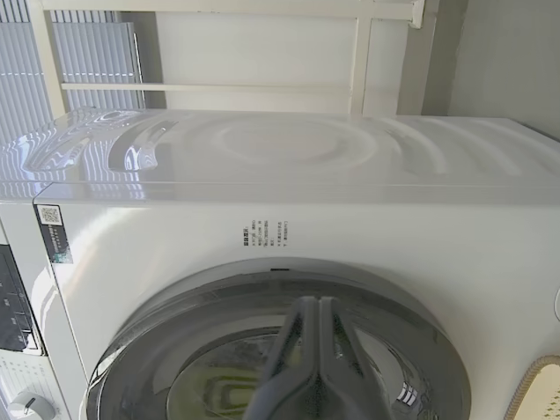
Query: hey which is further back, the spot at <342, 147> or the spot at <314, 54>
Answer in a sentence.
Result: Of the spot at <342, 147> and the spot at <314, 54>, the camera is farther from the spot at <314, 54>.
Query: Camera-to-spot at <383, 73> range? Answer in a sentence.
Result: Relative to the camera, the spot at <383, 73> sits at a depth of 111.8 cm.
Query: Next, the distance between the spot at <548, 246> and the spot at <290, 36>. Answer in a sentence.
Result: The vector from the spot at <548, 246> to the spot at <290, 36> has a length of 82.1 cm.
Query: Please report the distance between the lens and the spot at <408, 411>. Answer in a sentence.
Result: Relative to the camera, the spot at <408, 411> sits at a depth of 50.7 cm.
Query: Tell me which of the spot at <548, 246> and the spot at <290, 36> is more distant from the lens. Answer in a sentence.
Result: Ranking the spot at <548, 246> and the spot at <290, 36> by depth, the farther comes out as the spot at <290, 36>.
Query: Where along the depth axis is the spot at <133, 42>, counting from the camera? Answer in a sentence.
Result: In this image, the depth of the spot at <133, 42> is roughly 108.5 cm.
Query: I'd like to know the distance between the spot at <342, 147> and the spot at <408, 411>. Answer in a sentence.
Result: The vector from the spot at <342, 147> to the spot at <408, 411> has a length of 33.8 cm.
